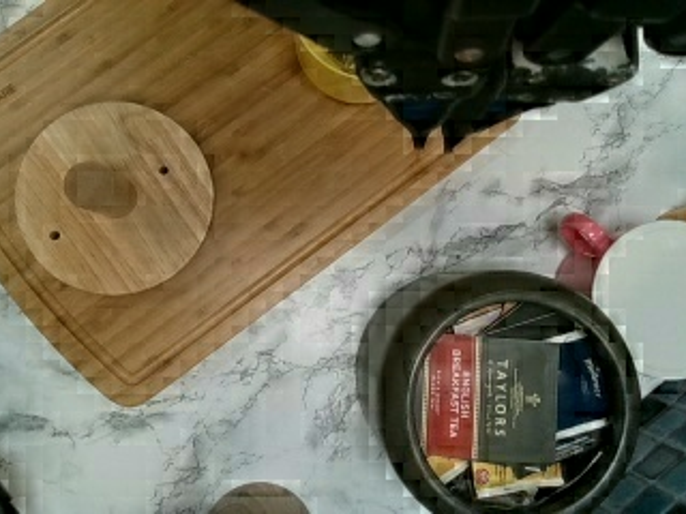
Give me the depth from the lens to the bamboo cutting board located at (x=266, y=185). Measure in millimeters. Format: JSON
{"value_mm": 516}

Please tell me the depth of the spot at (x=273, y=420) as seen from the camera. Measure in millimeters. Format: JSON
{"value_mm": 529}

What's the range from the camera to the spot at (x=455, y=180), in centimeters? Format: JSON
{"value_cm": 54.6}

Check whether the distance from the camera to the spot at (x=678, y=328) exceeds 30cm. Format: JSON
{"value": true}

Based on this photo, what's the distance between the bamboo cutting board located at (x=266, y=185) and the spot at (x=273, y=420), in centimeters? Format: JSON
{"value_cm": 18.8}

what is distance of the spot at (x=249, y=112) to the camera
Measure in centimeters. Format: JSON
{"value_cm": 51.6}

